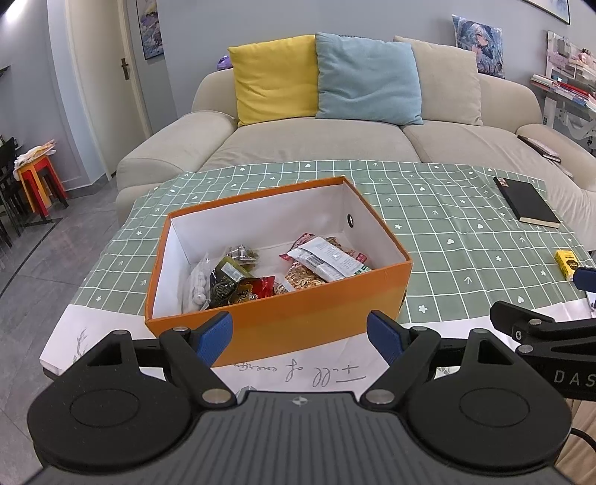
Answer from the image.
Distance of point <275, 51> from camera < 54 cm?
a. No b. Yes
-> a
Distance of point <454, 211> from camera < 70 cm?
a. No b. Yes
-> b
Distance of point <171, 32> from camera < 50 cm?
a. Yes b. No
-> b
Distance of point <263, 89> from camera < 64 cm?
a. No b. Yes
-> a
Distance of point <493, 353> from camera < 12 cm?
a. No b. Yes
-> b
